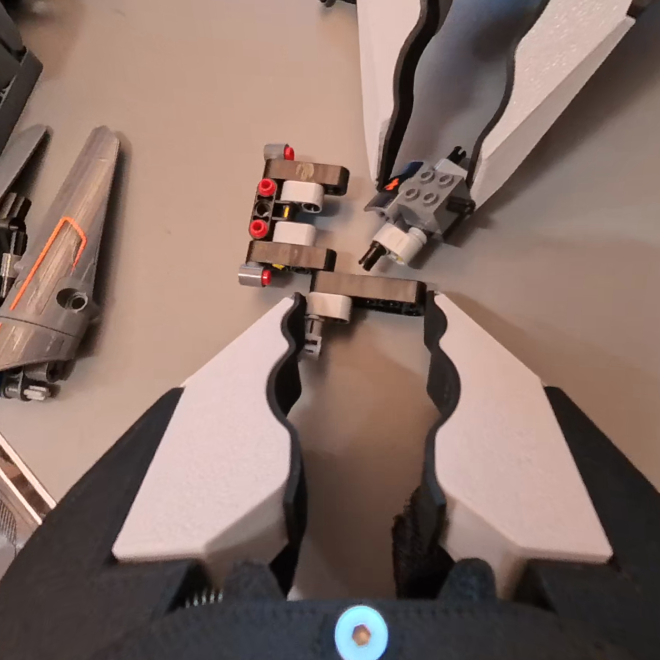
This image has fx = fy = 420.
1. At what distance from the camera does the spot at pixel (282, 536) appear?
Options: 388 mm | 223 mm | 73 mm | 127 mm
73 mm
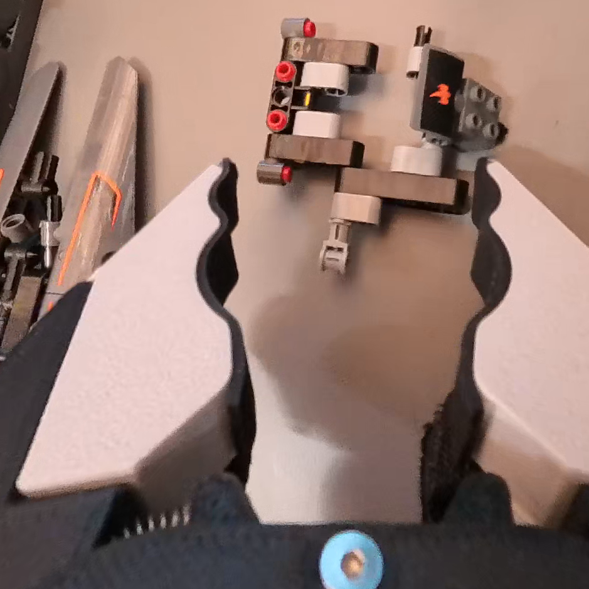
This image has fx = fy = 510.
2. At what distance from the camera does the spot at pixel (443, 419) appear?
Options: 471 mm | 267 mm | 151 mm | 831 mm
151 mm
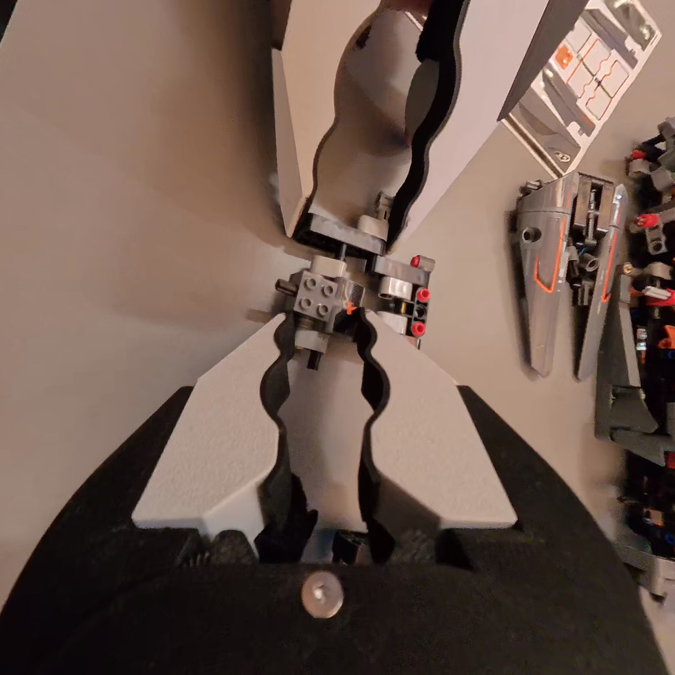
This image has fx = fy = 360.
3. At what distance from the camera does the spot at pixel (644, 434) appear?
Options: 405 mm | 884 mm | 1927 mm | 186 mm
186 mm
